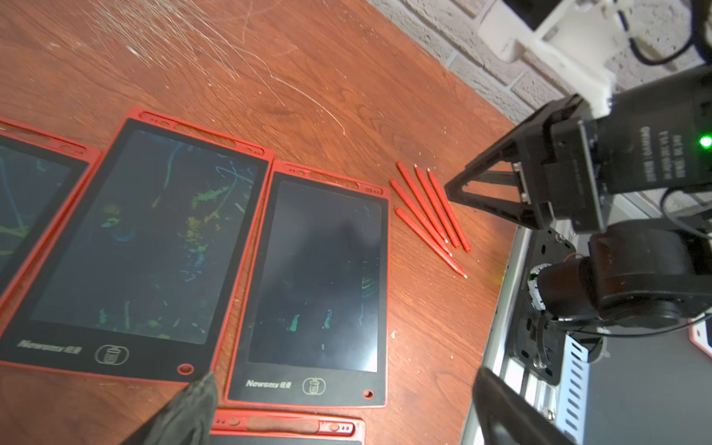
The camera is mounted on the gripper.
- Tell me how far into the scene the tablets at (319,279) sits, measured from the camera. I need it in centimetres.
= 26.0
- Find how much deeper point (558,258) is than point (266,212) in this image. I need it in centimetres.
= 10.2
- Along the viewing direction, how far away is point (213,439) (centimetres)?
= 19.2
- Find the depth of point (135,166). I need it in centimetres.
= 23.9
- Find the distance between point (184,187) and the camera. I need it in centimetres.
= 24.7
